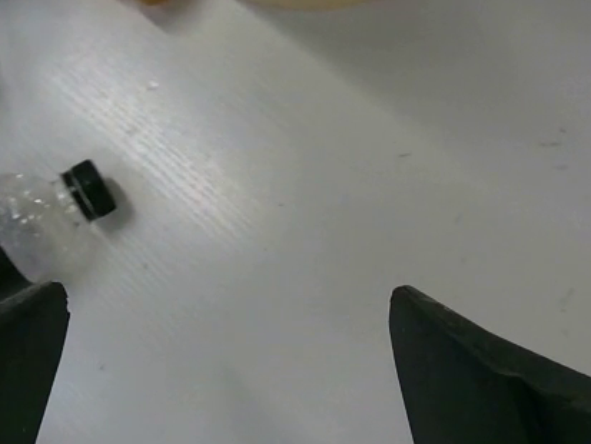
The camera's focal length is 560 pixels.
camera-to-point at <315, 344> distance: 12 inches
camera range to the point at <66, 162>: 13 inches
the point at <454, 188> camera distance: 13 inches
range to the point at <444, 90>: 13 inches
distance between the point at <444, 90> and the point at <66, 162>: 9 inches
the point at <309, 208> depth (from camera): 13 inches
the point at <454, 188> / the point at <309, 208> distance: 3 inches
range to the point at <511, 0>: 13 inches
